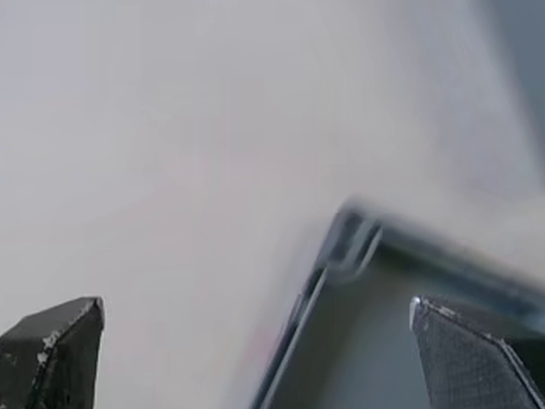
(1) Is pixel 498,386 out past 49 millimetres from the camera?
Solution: Yes
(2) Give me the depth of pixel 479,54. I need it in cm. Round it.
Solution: 18
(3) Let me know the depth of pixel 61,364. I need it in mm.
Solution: 72
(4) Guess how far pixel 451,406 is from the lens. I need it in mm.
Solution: 90
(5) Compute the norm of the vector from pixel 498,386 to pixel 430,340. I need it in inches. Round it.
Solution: 1
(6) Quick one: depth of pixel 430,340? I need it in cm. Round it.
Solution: 10
